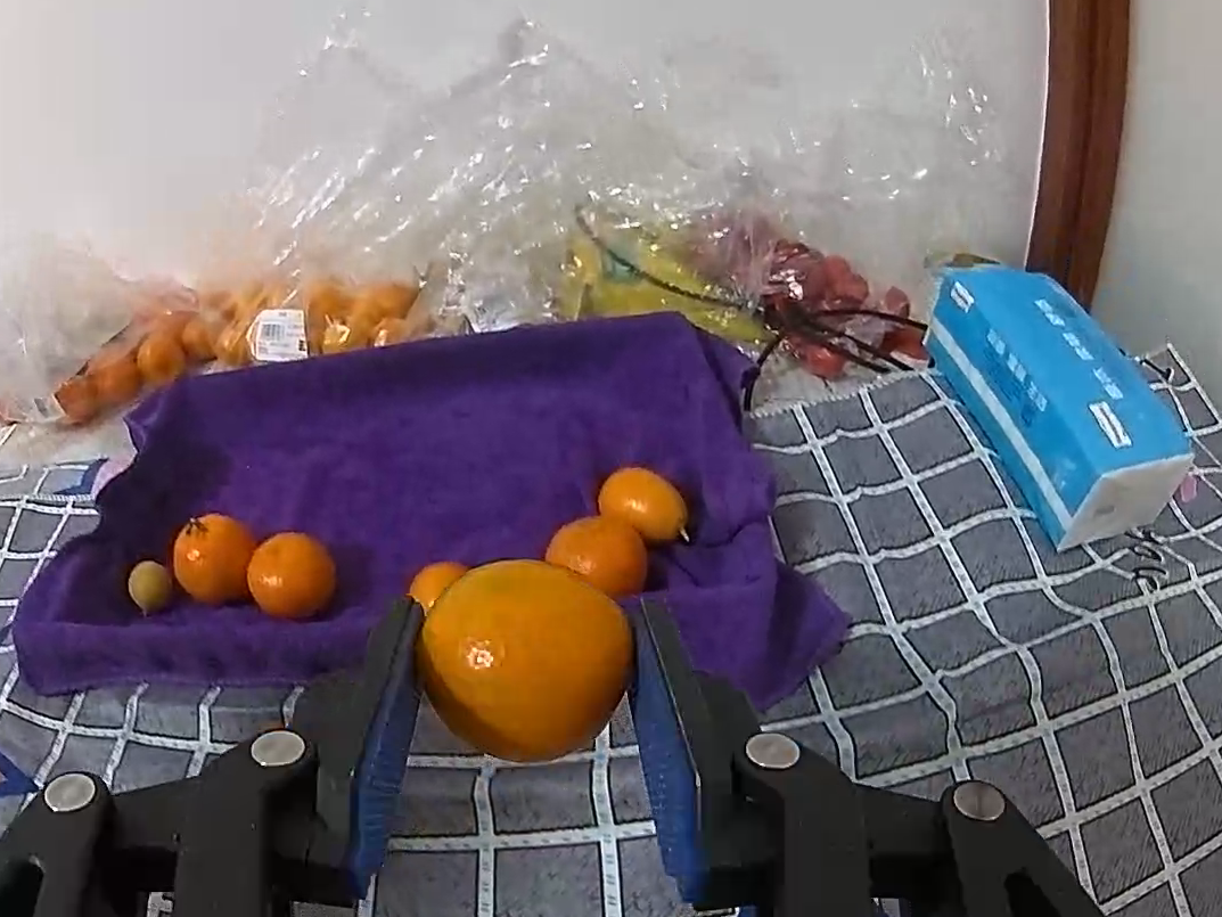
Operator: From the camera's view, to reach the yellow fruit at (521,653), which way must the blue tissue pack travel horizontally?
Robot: left
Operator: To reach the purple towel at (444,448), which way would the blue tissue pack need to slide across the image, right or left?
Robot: left
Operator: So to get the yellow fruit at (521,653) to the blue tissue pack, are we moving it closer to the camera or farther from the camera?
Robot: farther
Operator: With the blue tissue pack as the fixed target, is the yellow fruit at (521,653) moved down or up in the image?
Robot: up
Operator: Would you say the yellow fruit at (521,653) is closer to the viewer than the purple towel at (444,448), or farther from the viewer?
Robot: closer
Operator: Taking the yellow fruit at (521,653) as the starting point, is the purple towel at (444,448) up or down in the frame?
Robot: up
